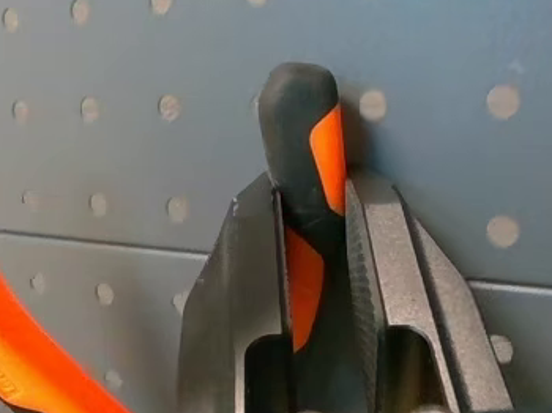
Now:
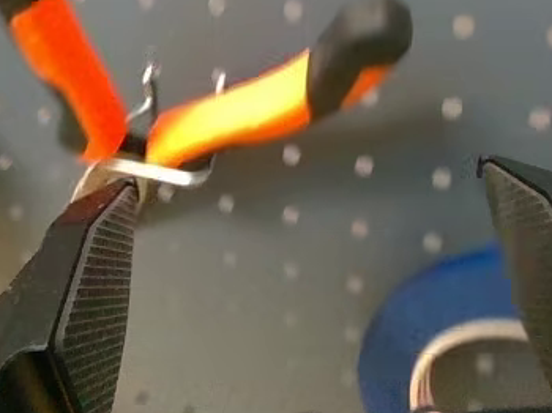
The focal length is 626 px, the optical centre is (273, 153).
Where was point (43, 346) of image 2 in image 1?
on the gripper
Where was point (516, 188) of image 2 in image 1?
on the gripper
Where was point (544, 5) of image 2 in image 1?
out of view
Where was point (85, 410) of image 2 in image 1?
on the gripper
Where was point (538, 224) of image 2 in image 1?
on the gripper
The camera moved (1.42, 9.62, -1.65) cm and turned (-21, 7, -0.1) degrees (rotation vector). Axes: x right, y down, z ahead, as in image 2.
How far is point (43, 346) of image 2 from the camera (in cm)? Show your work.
Same point in image 1: it moves with the camera, so can't triangulate
Depth ≈ 8.7 cm
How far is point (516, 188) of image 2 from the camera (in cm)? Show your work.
Same point in image 1: it moves with the camera, so can't triangulate
Depth ≈ 10.7 cm
